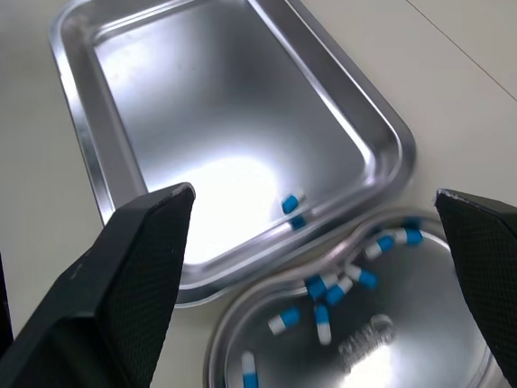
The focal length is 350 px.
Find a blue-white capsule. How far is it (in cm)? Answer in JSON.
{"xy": [290, 318], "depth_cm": 20.9}
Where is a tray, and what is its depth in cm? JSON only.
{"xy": [203, 80], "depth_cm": 30.9}
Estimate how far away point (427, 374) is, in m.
0.200
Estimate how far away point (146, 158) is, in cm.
27.5
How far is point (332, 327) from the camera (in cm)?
21.1
